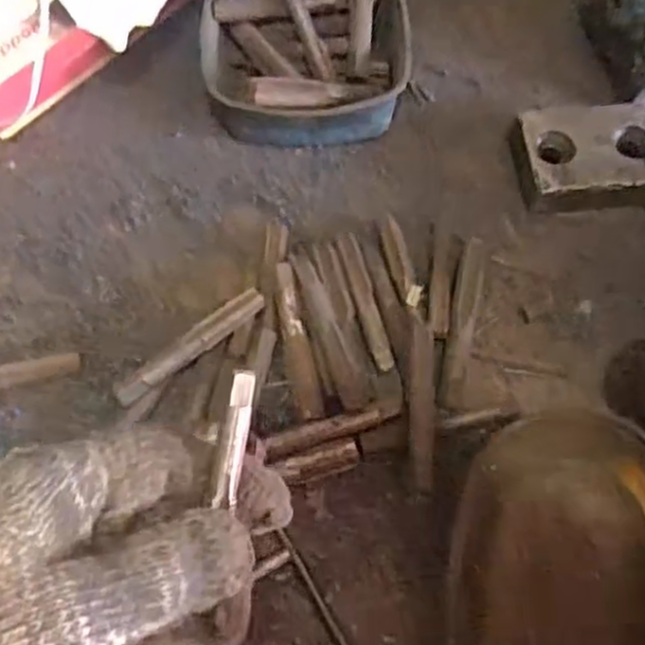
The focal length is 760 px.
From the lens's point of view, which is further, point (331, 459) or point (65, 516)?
point (331, 459)

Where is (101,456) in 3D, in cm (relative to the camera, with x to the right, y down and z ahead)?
(-7.6, 4.6, 26.6)

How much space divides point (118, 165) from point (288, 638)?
1.135 ft

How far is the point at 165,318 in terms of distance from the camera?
0.514m

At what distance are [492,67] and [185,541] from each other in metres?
0.461

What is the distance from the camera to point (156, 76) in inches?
23.15

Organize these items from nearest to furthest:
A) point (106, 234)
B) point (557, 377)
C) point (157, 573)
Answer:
1. point (157, 573)
2. point (557, 377)
3. point (106, 234)

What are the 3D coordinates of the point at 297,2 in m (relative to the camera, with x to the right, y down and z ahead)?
(-0.018, -0.229, 0.535)

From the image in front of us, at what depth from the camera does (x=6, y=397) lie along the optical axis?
0.493 m

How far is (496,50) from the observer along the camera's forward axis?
587 millimetres

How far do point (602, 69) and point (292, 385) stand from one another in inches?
13.49

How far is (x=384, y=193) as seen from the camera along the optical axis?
0.549 metres

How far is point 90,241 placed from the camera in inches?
21.17

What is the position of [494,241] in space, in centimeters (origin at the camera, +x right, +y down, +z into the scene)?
(12.0, -5.7, 52.3)

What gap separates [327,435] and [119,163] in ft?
0.850

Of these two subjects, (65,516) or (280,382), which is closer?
(65,516)

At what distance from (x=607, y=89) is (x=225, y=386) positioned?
36.1 cm

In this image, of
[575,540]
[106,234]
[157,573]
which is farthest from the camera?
[106,234]

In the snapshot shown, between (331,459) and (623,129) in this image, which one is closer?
(331,459)

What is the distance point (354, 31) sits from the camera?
1.758ft

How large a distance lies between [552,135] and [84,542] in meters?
0.426

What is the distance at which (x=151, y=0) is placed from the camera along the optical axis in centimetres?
52.5

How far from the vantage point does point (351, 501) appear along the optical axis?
0.453 meters
